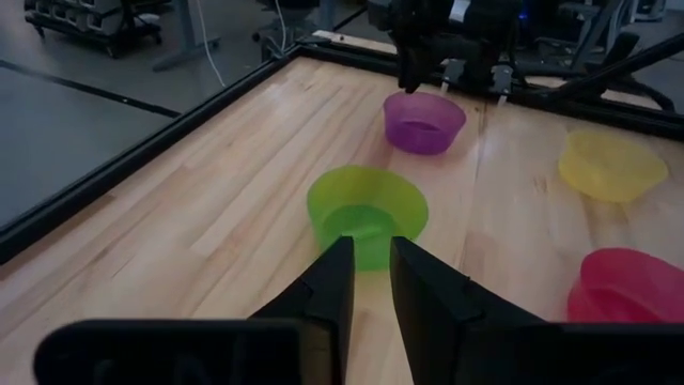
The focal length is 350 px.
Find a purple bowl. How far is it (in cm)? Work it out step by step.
Pixel: (423, 118)
Opposite edges: (385, 123), (464, 123)
Size in the image = 464 - 385 = 79 px
Physical size ≈ 11.5 cm
Distance from the camera = focal length × physical size / size in the image = 350 × 11.5 / 79 = 50.9 cm
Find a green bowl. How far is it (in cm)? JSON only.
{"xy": [367, 204], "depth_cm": 39.8}
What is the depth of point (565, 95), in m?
0.626
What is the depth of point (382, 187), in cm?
38.9
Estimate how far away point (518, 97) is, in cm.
64.6
